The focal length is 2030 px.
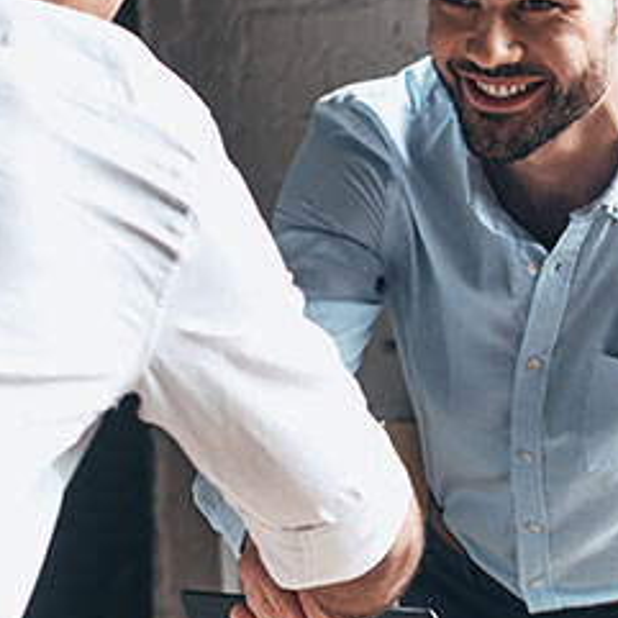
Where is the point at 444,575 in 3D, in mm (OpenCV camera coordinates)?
(157, 308, 2345)

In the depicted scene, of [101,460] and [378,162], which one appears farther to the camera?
[101,460]

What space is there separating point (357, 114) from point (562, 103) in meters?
0.27

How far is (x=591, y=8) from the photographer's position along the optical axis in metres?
2.29

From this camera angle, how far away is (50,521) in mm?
1162

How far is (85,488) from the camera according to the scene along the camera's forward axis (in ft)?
12.7

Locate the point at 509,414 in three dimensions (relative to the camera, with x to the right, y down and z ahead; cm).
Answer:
(23, 12, 232)

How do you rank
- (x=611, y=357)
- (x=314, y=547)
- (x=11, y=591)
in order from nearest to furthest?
(x=11, y=591) < (x=314, y=547) < (x=611, y=357)

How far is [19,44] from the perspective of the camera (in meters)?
1.13

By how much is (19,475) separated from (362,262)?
1324mm

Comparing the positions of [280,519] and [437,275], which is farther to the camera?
[437,275]

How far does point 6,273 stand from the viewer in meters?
1.07

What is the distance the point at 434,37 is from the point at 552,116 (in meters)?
0.17

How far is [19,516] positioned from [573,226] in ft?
4.21

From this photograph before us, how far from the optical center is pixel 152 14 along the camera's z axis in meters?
4.00

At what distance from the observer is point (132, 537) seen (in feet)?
13.0

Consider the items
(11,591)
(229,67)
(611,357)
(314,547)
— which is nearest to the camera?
(11,591)

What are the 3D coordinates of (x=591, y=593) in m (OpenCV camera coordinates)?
(0.31, 0.32, 2.26)

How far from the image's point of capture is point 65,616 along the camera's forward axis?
3829mm

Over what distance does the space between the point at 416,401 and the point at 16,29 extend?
136cm

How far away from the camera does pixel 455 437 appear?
2351mm

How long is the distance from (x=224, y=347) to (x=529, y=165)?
127 centimetres

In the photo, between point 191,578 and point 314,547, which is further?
point 191,578
